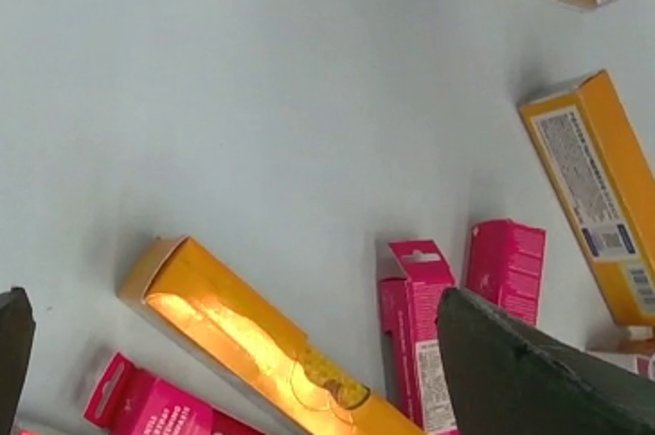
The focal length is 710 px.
In this shot, the vertical image direction of the pink carton seen at (168, 428) with respect to the orange carton seen at (580, 128) is down.
In this photo, the way the orange carton seen at (580, 128) must go, left or right, to reach the pink carton seen at (168, 428) is left.
